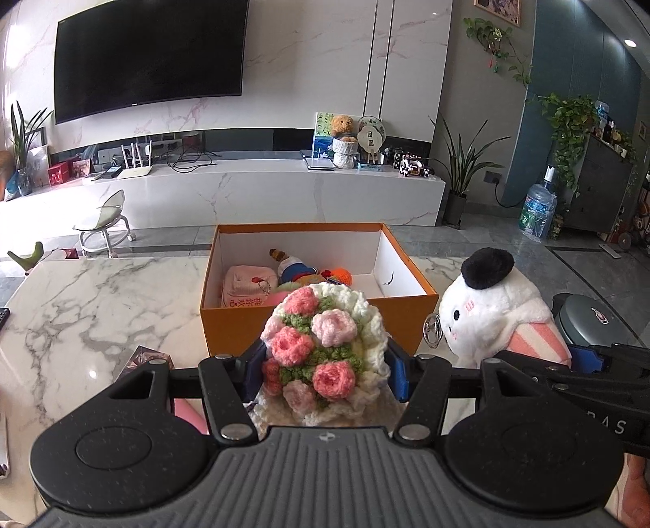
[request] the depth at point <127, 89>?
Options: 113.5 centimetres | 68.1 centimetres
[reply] 113.5 centimetres
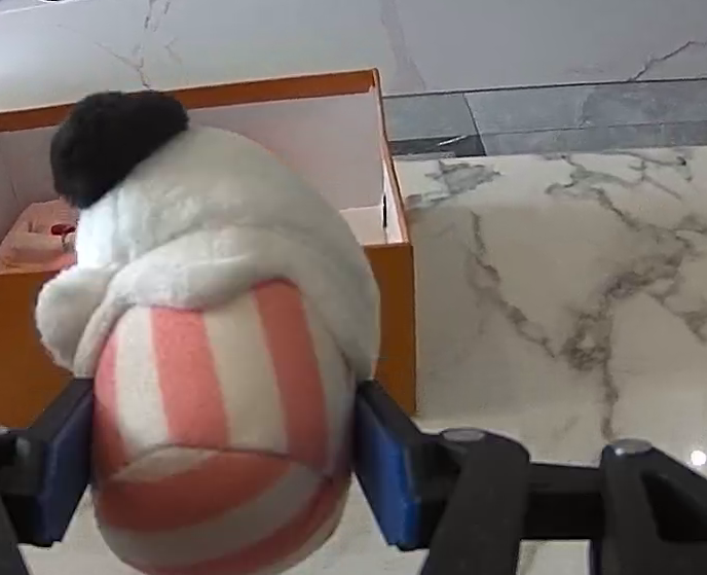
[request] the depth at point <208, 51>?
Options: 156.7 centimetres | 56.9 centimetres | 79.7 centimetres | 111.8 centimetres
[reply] 156.7 centimetres
